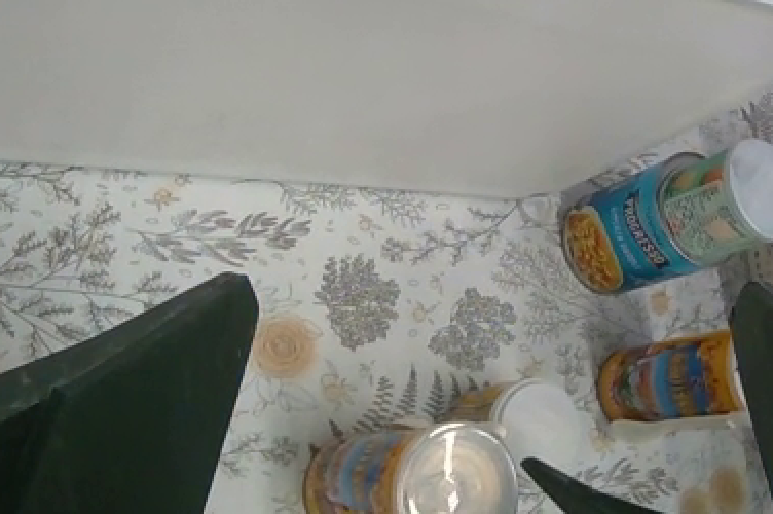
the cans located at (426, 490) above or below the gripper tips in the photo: Below
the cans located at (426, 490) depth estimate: 14.7 inches
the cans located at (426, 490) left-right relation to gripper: Left
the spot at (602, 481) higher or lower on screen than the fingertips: Lower
